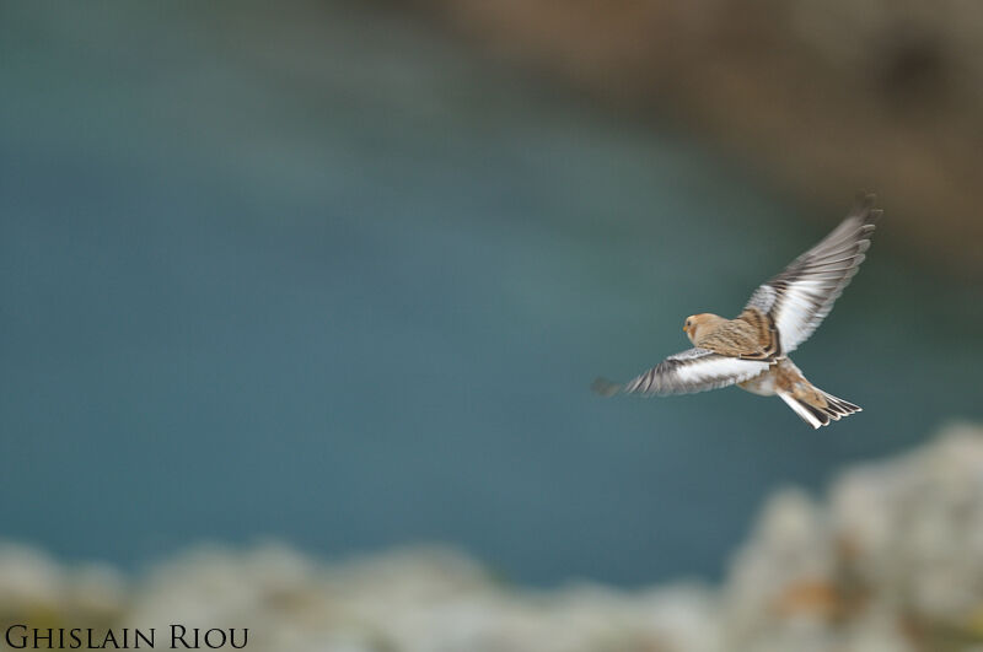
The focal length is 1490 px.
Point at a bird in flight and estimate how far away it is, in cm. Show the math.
Position in the image: (768, 332)
Edge pixels: (606, 395), (881, 211)
Span in the image = √((881 − 606)² + (395 − 211)²) = 331 px
Real span ≈ 27.0 cm
Depth = focal length × real span / span in the image = 1490 × 27.0 / 331 = 121.5 cm
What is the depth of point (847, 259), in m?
1.24
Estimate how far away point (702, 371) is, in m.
1.17
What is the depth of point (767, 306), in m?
1.27
